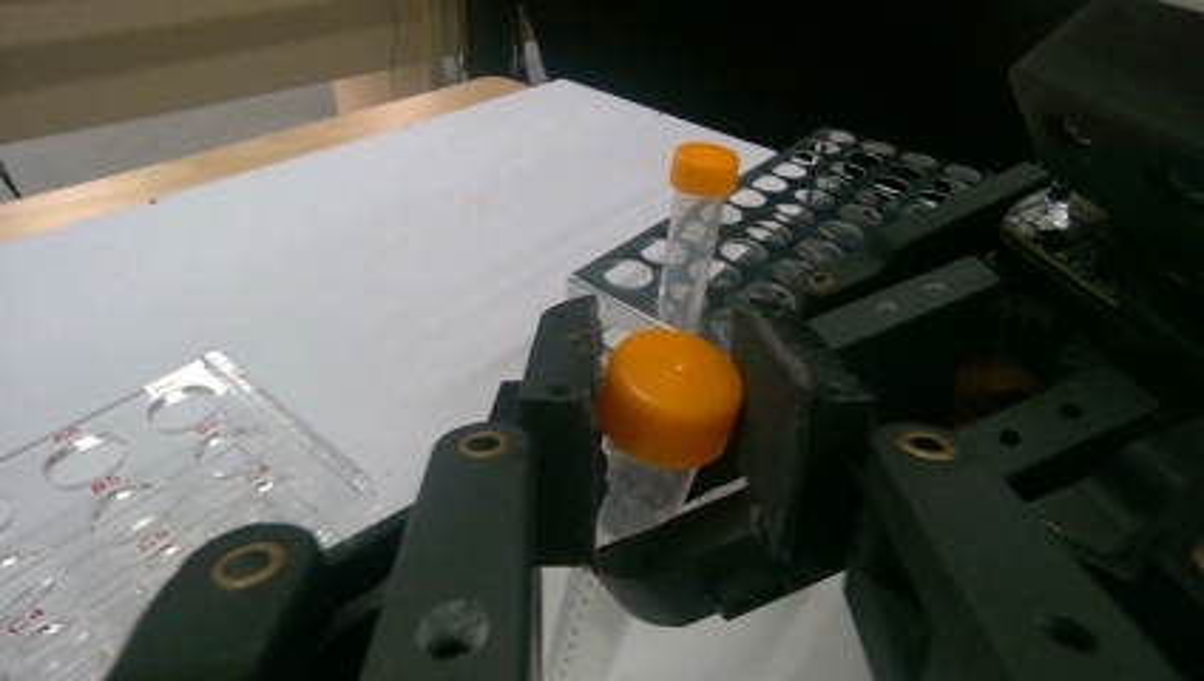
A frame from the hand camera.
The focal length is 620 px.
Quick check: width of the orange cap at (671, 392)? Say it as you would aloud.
two centimetres
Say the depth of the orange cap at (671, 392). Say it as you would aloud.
nine centimetres
